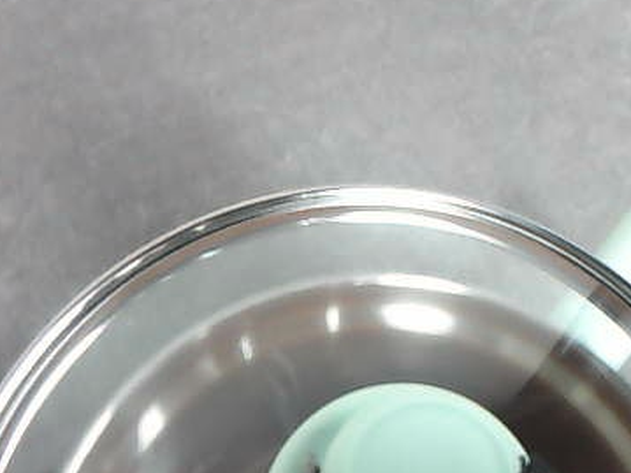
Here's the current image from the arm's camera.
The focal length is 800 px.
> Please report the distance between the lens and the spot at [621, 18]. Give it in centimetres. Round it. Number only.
48
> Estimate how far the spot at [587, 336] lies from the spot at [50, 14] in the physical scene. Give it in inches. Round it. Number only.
15
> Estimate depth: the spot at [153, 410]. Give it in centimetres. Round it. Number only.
17
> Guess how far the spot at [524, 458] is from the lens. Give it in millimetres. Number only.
114
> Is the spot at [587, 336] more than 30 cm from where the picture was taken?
No
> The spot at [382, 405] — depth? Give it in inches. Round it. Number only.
4
